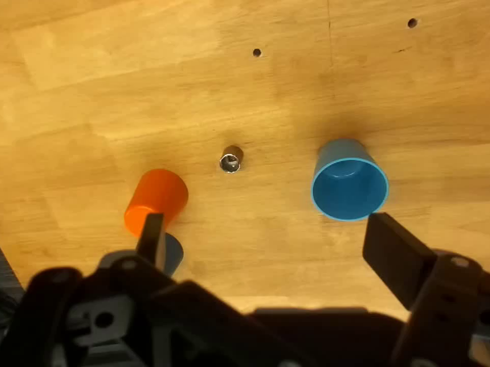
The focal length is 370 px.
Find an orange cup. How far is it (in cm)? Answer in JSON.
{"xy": [160, 197], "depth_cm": 48.4}
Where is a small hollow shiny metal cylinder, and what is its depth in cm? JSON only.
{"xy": [232, 154], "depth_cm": 47.4}
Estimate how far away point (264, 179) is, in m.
0.508
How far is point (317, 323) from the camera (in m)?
0.092
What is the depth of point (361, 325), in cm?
9.2
